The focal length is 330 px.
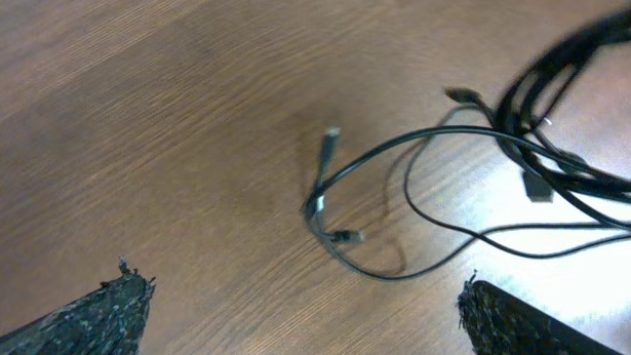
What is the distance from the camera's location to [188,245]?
291mm

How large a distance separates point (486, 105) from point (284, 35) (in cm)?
21.1

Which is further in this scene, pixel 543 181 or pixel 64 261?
pixel 543 181

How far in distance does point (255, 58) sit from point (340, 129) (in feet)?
0.339

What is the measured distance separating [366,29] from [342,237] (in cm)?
20.3

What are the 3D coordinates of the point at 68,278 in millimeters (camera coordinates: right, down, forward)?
(-210, 86, 278)

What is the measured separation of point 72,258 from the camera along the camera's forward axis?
280 mm

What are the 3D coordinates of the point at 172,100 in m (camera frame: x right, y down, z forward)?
(-0.130, -0.070, 0.301)

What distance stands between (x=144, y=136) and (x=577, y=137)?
0.425m

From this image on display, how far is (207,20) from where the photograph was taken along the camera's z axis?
0.310m

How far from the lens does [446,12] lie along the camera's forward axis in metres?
0.337

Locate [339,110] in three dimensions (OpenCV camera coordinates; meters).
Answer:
(0.022, -0.064, 0.316)

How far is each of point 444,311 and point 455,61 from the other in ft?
0.800

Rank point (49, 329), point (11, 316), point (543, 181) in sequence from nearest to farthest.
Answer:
point (49, 329)
point (11, 316)
point (543, 181)

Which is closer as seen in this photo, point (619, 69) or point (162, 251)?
point (162, 251)

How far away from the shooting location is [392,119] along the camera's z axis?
32.1cm

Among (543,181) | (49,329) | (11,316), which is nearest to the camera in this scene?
(49,329)

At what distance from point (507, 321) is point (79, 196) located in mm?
325

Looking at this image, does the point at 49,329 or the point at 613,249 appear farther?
the point at 613,249

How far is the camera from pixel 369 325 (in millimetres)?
302

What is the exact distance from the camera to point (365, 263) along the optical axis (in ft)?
1.004

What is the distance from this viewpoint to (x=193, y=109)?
11.88 inches

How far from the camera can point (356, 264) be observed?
0.305 meters
